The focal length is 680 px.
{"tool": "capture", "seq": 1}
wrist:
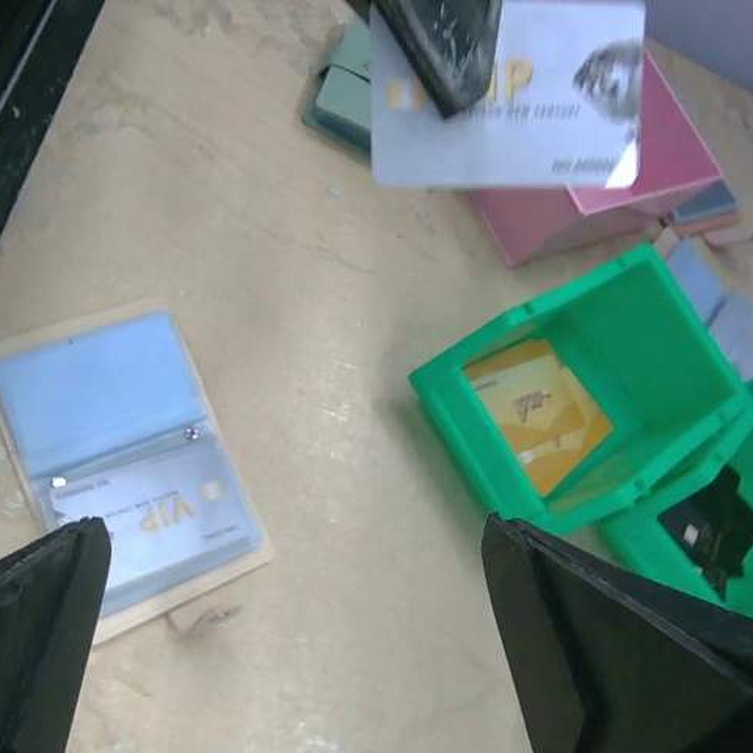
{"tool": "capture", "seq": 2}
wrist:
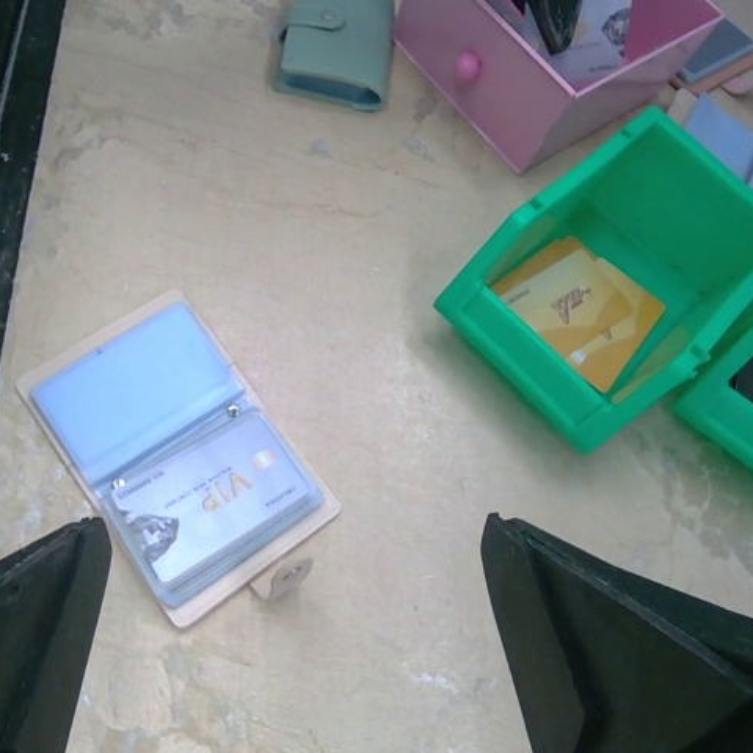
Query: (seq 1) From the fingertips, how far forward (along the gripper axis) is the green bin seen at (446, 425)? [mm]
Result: 190 mm
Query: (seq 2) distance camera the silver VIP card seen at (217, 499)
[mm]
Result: 343 mm
